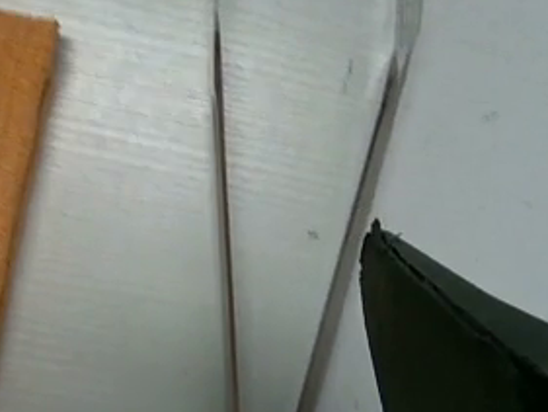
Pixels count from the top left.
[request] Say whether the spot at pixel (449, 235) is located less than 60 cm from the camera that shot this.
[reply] yes
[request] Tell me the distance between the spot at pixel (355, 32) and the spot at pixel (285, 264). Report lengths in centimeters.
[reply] about 10.5 cm
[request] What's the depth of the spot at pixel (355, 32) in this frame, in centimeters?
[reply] about 33.4 cm
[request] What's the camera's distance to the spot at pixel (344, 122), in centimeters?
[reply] about 33.3 cm
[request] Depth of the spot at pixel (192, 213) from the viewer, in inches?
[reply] about 12.7 in
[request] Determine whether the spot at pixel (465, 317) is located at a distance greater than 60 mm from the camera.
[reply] yes
